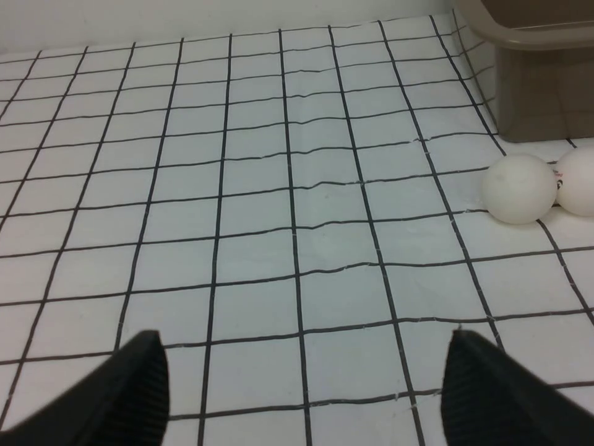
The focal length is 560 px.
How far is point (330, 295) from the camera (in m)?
0.298
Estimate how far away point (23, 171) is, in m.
0.407
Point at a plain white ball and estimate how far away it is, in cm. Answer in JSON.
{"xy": [518, 183], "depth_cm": 30.6}
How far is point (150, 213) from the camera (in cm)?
36.2
